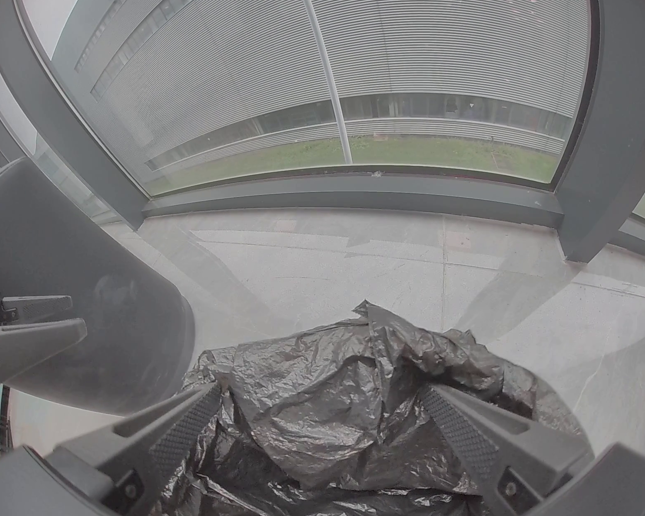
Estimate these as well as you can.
Seen from the camera, point 483,203 lies at a depth of 35.9 cm.
From the viewpoint of this photo, point 330,195 is 47.4 cm away.
Between point 217,344 and point 152,302, the one closer to the camera is point 152,302.
Point 410,306 appears at a camera distance of 32.3 cm.
